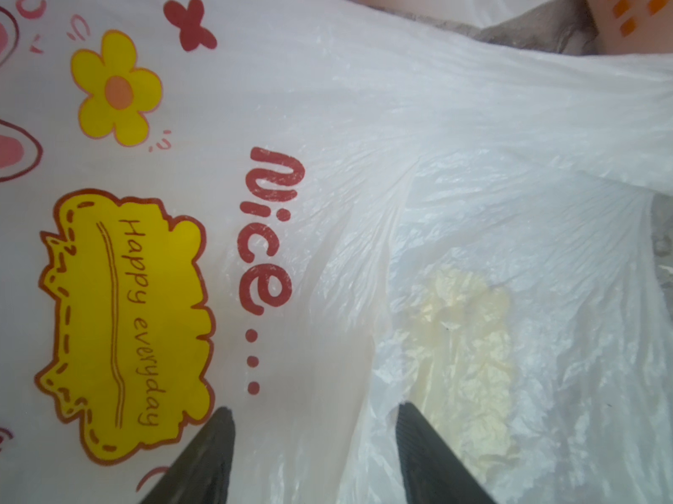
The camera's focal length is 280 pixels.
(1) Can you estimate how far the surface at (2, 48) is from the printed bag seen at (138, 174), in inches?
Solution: about 3.1 in
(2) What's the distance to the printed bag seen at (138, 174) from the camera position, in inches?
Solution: about 5.0 in
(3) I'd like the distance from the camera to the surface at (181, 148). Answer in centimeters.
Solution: about 13.2 cm
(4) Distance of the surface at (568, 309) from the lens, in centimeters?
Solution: about 15.7 cm
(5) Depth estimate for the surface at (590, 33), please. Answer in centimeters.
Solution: about 17.4 cm
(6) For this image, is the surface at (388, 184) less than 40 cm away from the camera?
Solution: yep
